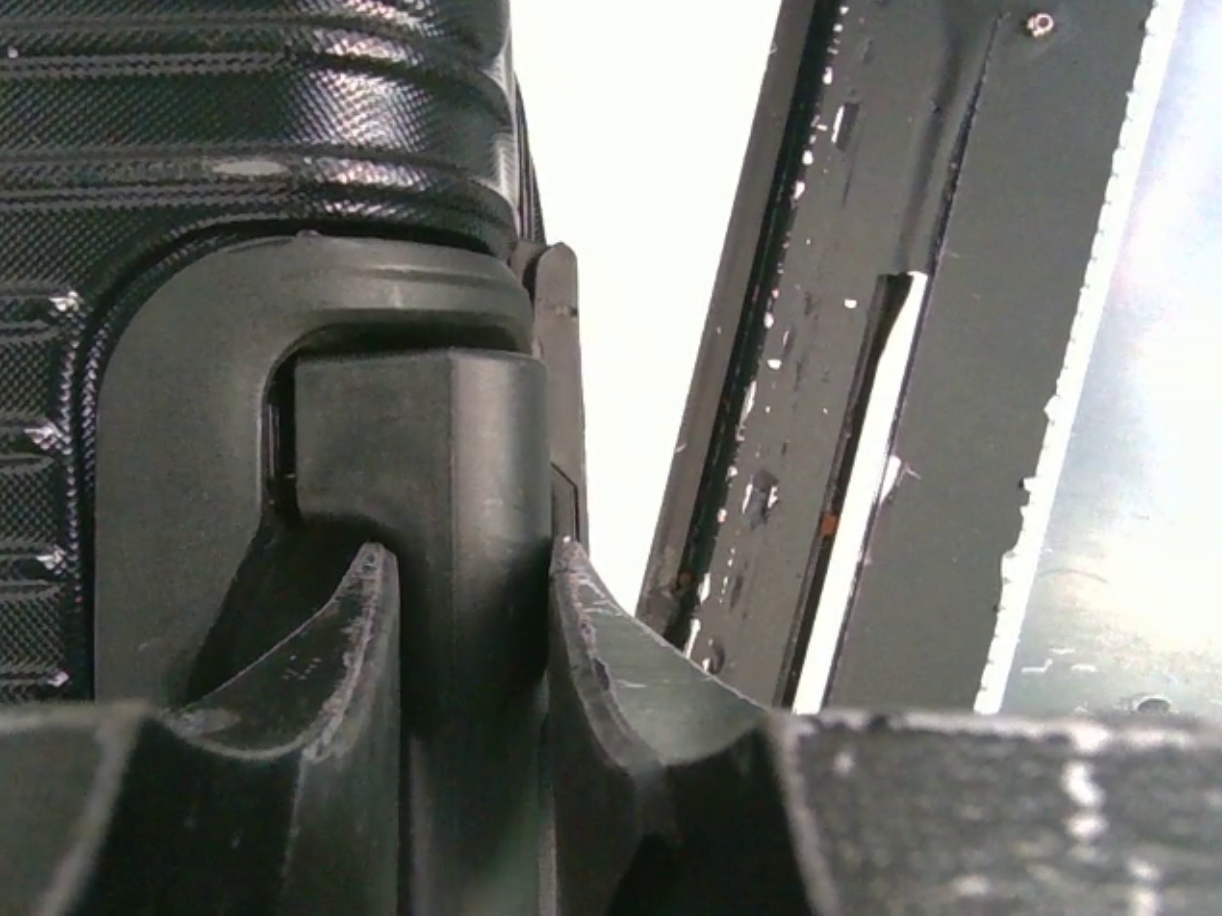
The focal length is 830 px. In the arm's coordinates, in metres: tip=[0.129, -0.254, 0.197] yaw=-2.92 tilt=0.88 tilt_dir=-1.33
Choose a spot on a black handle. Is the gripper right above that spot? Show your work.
Black handle: pixel (432, 455)
Going straight down, the gripper lands at: (482, 555)
Error right in the image ≈ -0.006 m
Error up in the image ≈ 0.018 m
Image right, in the arm's axes = (cos(yaw), sin(yaw)) = (cos(-2.92), sin(-2.92)) = (-0.976, -0.220)
Image up, in the arm's axes = (-sin(yaw), cos(yaw)) = (0.220, -0.976)
Move = error right × image right + error up × image up = -0.006 × (-0.976, -0.220) + 0.018 × (0.220, -0.976) = (0.010, -0.016) m
Goal = tip + move = (0.129, -0.254) + (0.010, -0.016) = (0.139, -0.270) m
Distance to move = √(0.010² + (-0.016)²) = 0.019 m
Lined up (within 0.02 m)? 0.019 < 0.02, so yes
